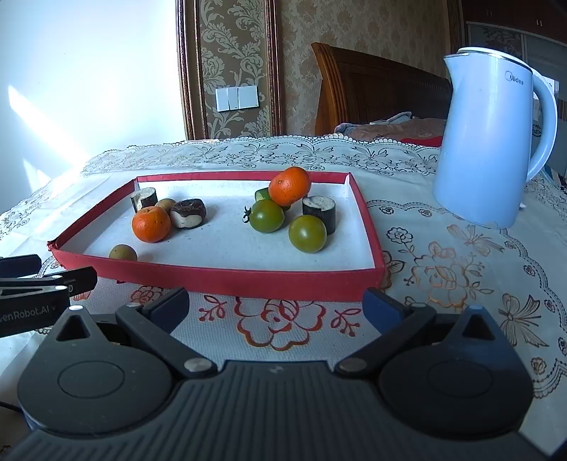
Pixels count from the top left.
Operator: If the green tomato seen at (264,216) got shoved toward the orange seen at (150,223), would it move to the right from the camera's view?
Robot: No
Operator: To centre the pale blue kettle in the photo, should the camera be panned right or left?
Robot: Right
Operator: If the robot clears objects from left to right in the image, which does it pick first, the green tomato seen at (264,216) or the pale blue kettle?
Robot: The green tomato
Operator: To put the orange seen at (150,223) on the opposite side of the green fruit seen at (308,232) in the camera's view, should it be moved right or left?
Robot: Right
